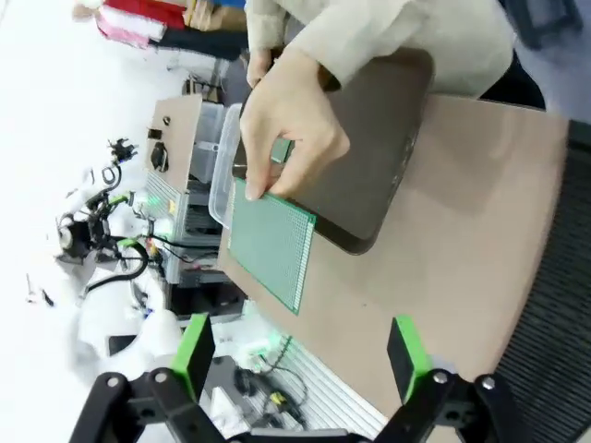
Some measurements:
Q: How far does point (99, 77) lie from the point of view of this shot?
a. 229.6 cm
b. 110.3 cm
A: a
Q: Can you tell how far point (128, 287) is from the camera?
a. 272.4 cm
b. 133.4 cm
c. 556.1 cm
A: a
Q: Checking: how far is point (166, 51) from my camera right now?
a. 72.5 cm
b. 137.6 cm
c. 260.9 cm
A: c
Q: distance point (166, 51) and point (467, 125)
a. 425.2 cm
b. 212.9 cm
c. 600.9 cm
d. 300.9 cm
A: d
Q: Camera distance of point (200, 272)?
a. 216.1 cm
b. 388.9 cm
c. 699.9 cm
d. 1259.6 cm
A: a
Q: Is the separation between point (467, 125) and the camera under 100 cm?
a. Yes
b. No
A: a
